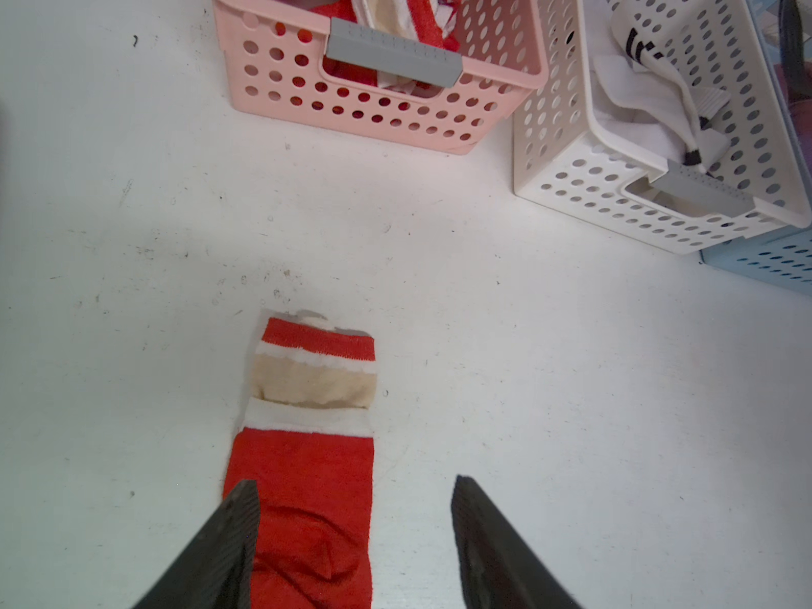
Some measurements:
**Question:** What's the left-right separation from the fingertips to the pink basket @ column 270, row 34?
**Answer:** 1.9 in left

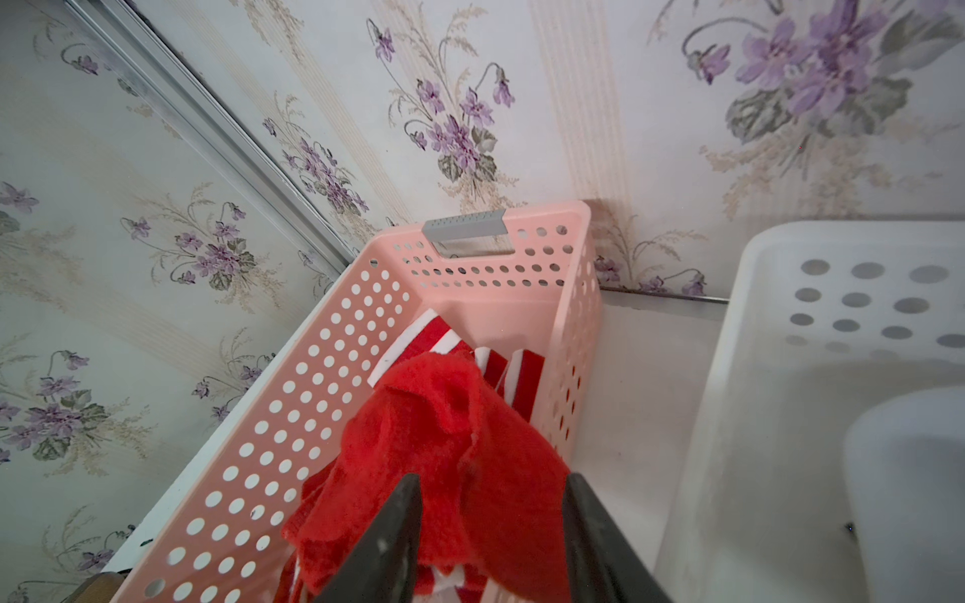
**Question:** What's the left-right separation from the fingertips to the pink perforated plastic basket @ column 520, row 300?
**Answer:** 1.1 in right

